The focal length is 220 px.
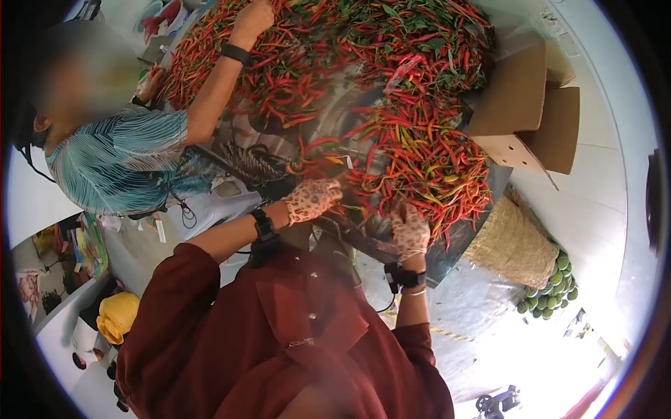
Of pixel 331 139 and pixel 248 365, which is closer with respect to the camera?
pixel 248 365

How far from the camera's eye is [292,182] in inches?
20.54

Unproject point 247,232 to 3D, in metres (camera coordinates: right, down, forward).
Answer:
(-0.166, 0.052, 0.373)

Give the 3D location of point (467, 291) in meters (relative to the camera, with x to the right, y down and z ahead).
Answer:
(1.058, 0.711, 1.404)

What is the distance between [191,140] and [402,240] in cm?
47.2

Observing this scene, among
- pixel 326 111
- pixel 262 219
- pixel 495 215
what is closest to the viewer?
pixel 262 219

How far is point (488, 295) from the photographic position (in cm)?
144.4

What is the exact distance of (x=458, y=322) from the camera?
60.08 inches

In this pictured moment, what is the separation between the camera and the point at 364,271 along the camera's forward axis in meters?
1.339

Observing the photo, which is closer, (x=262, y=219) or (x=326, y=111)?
(x=262, y=219)

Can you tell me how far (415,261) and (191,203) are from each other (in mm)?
901

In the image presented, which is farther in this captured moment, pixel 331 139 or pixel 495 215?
pixel 495 215

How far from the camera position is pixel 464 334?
61.52 inches

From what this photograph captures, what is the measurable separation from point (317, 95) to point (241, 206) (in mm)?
678

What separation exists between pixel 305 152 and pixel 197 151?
34.2 centimetres

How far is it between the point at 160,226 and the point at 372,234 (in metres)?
1.660

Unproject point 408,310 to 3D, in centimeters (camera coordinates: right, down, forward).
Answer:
(14.8, 22.2, 39.1)

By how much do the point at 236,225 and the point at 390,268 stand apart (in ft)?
1.076

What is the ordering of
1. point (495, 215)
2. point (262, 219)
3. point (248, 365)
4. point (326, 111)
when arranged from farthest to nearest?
point (495, 215)
point (326, 111)
point (262, 219)
point (248, 365)

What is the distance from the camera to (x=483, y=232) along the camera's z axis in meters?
1.130

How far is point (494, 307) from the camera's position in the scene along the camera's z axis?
1481 mm

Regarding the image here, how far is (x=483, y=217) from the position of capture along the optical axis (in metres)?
0.512

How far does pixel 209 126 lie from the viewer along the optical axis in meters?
0.336
